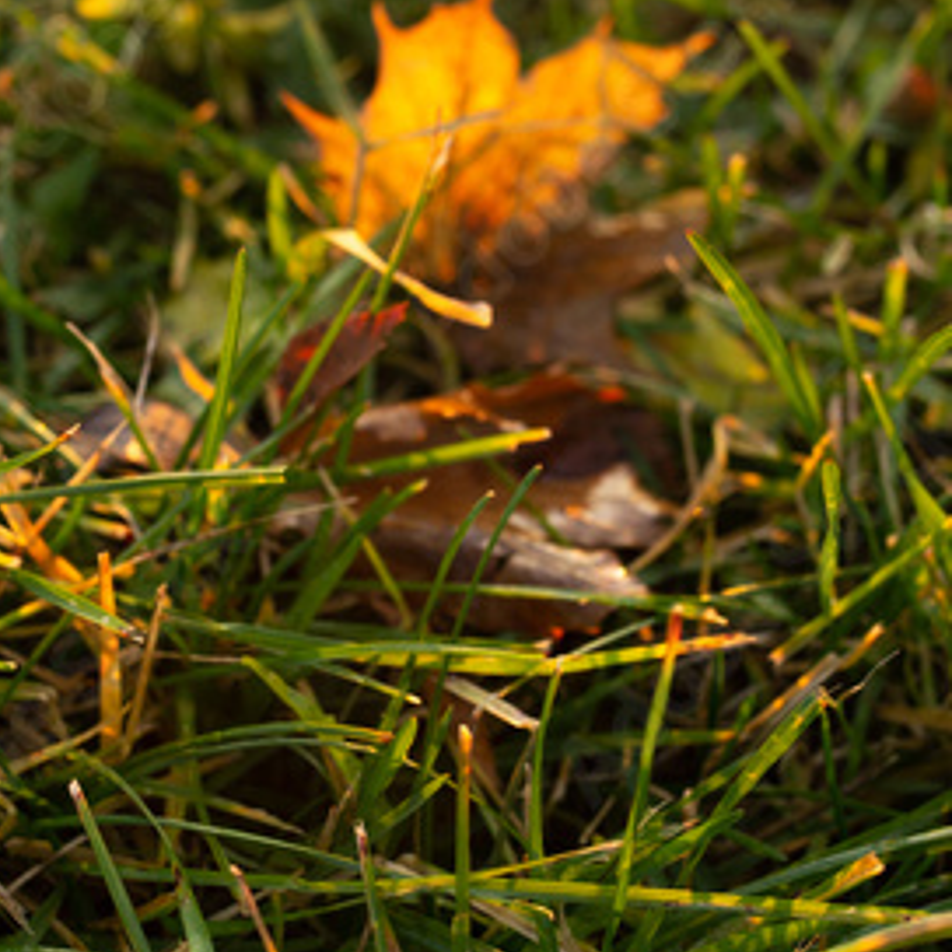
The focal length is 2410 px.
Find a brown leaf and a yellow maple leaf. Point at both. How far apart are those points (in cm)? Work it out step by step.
Brown leaf: pixel (540, 523), depth ≈ 46.6 cm
Yellow maple leaf: pixel (484, 124), depth ≈ 51.0 cm
Offset across the image ≈ 8.3 cm
Depth offset = 51.0 - 46.6 = 4.4 cm
Distance = √(offset across the image² + depth offset²) = √(8.3² + 4.4²) = 9.4 cm
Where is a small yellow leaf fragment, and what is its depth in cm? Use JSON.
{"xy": [414, 281], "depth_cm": 47.1}
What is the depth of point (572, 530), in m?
0.474
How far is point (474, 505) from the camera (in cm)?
46.2
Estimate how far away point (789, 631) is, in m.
0.471
